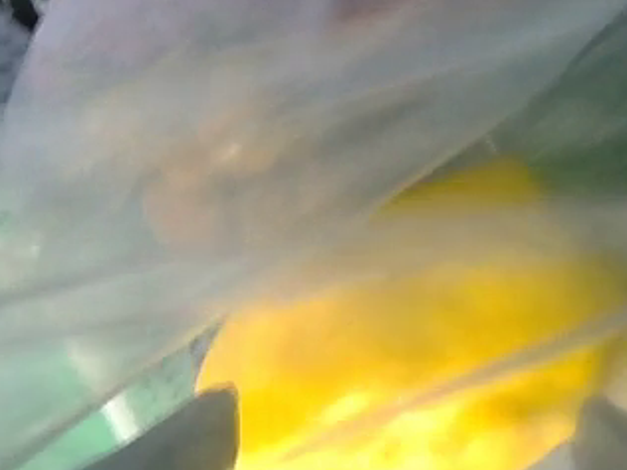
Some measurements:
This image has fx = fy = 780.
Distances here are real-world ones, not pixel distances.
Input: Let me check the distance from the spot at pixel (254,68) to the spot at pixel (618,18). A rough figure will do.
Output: 0.10 m
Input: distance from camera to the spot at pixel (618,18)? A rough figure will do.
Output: 0.16 m
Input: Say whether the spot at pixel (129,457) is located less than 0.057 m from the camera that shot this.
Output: no
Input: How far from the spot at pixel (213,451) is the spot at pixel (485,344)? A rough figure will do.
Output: 0.05 m
